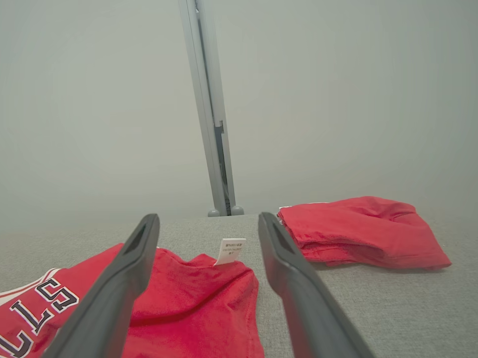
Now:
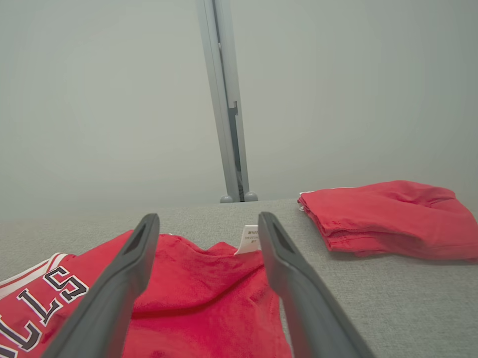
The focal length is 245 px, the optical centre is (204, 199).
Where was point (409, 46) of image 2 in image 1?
[380, 72]
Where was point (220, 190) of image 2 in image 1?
[207, 204]
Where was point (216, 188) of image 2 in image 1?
[203, 202]
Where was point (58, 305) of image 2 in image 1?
[49, 315]
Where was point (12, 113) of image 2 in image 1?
[4, 128]
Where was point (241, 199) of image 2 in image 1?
[228, 212]
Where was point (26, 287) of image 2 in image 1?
[18, 299]
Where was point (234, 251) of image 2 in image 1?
[214, 262]
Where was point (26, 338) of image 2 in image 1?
[18, 347]
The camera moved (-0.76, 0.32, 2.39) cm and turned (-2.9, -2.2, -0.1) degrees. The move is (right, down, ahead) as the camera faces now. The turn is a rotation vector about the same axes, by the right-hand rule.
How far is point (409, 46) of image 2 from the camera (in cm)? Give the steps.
Match in image 1: (380, 72)
Lens distortion: too large to triangulate
Depth by eye ≈ 50.2 cm
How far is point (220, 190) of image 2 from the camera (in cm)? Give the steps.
Match in image 1: (207, 204)
Lens distortion: small
With the camera's turn undone = (207, 204) rotated by (2.9, 2.2, 0.1) degrees = (216, 192)
Parallax in x = 216 − 220 = -4 px, too small to triangulate
Depth by eye ≈ 74.4 cm
